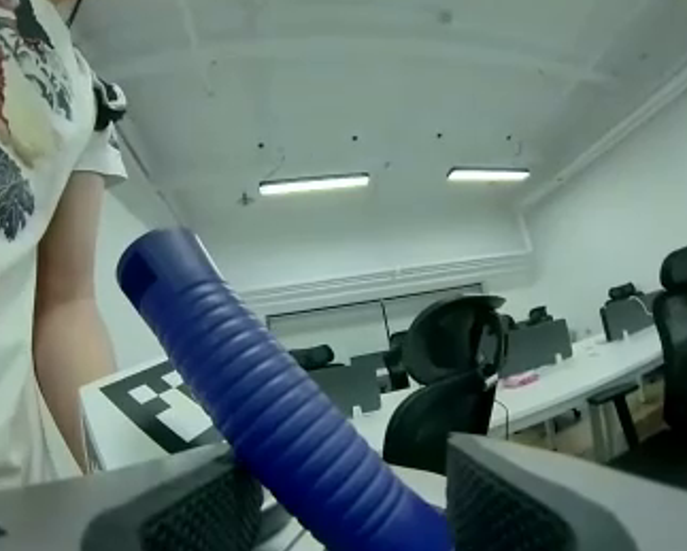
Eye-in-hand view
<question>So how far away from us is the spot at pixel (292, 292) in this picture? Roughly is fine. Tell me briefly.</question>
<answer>I'd estimate 4.7m.</answer>
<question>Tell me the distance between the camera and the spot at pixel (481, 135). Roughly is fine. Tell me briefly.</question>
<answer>It's roughly 3.9m from the lens.</answer>
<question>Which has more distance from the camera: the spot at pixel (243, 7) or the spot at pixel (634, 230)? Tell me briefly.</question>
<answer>The spot at pixel (634, 230).</answer>
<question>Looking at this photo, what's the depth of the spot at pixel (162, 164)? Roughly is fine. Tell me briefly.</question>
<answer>That's 3.6m.</answer>
